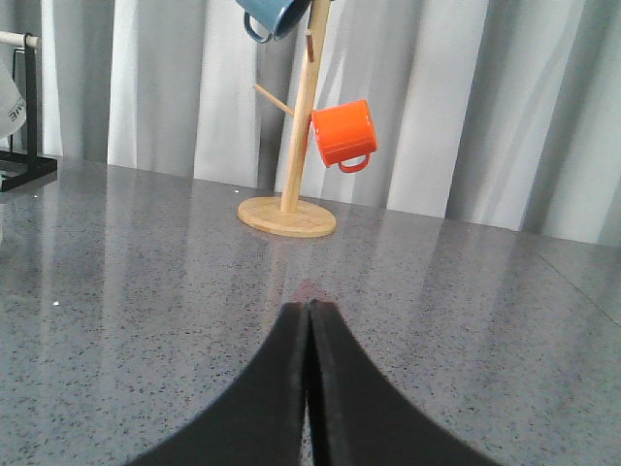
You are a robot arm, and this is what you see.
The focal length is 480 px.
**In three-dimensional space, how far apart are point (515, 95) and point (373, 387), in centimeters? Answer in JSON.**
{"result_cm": 72.5}

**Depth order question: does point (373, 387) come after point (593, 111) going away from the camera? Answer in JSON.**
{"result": false}

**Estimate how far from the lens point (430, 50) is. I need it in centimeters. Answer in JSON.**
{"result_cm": 69.0}

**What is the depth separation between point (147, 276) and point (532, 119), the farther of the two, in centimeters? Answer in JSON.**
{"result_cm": 28.3}

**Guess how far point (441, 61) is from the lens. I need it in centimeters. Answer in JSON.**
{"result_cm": 69.0}

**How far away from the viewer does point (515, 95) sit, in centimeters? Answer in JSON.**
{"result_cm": 70.4}

